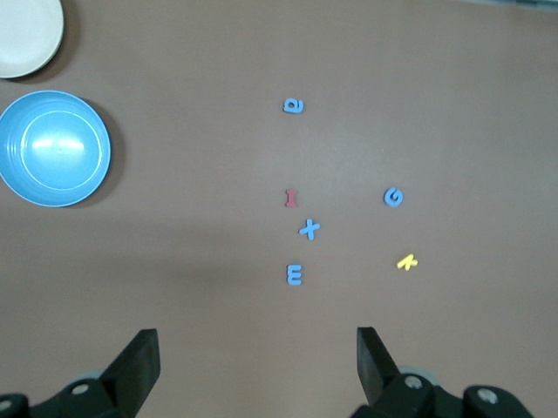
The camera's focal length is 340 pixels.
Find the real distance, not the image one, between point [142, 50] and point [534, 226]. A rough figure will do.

31 in

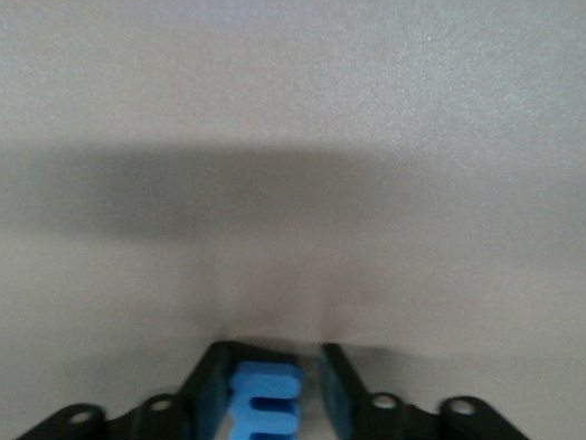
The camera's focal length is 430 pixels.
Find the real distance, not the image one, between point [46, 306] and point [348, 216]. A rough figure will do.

4 in

